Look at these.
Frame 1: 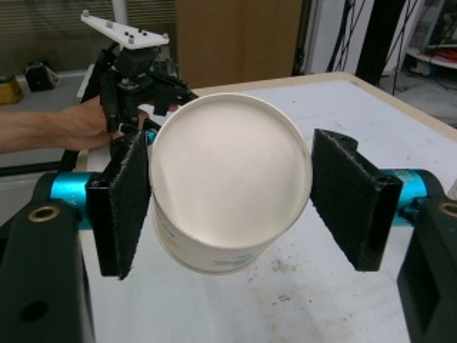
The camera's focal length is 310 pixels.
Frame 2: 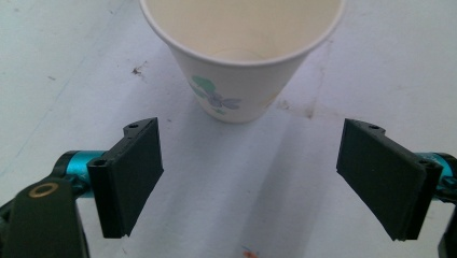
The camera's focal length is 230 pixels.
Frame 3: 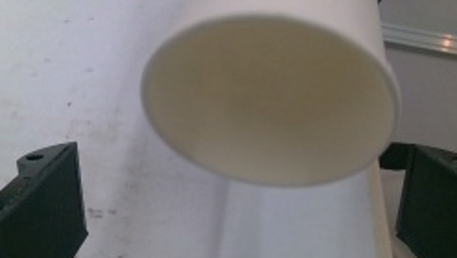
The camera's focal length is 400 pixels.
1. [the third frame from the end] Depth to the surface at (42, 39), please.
1880 millimetres
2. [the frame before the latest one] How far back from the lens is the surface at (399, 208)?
71 millimetres
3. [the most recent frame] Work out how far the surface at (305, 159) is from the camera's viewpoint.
112 millimetres
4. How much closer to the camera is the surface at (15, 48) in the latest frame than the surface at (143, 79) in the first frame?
75 millimetres
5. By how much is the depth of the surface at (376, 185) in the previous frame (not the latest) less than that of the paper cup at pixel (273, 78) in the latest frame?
20 millimetres
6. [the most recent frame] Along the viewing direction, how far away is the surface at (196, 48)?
99 millimetres
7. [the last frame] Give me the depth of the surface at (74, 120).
259 millimetres
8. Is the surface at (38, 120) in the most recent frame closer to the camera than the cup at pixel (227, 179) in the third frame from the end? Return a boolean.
false
